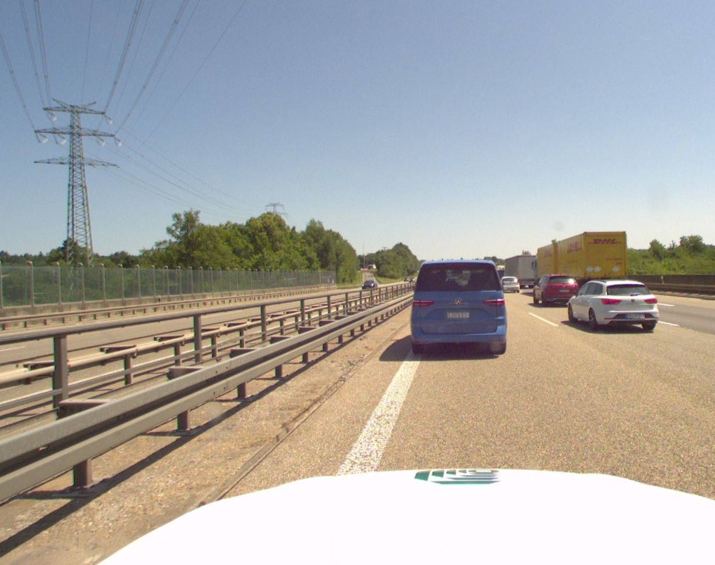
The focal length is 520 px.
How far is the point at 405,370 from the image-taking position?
850 centimetres

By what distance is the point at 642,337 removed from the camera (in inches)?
460

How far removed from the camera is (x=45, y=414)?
6.93 metres

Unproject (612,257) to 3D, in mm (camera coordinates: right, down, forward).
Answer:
(14934, -1434, 28024)

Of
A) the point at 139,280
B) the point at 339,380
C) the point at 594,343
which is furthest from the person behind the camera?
the point at 139,280

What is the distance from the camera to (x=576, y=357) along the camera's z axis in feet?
29.9

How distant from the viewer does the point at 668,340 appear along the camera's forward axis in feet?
36.0

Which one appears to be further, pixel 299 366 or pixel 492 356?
pixel 492 356

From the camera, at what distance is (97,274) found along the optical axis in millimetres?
39090

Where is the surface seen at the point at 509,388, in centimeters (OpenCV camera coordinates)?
(211, 143, 679)

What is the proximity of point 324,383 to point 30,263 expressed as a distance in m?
31.4

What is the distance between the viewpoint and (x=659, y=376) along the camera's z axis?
23.0 ft

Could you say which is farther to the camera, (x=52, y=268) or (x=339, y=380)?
(x=52, y=268)

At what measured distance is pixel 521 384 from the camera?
23.0 feet

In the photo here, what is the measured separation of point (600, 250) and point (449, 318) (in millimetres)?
22522

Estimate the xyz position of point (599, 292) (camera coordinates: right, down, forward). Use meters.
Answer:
(6.73, 0.28, 13.35)

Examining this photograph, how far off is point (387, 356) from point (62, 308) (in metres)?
30.9

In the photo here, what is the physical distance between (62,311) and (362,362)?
31.3 m

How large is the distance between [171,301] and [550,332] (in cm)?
3956

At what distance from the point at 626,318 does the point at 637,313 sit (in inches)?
13.4

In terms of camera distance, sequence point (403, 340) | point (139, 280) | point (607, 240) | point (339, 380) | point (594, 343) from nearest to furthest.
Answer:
point (339, 380) < point (594, 343) < point (403, 340) < point (607, 240) < point (139, 280)

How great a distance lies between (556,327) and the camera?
1457 cm

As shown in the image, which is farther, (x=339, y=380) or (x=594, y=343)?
(x=594, y=343)
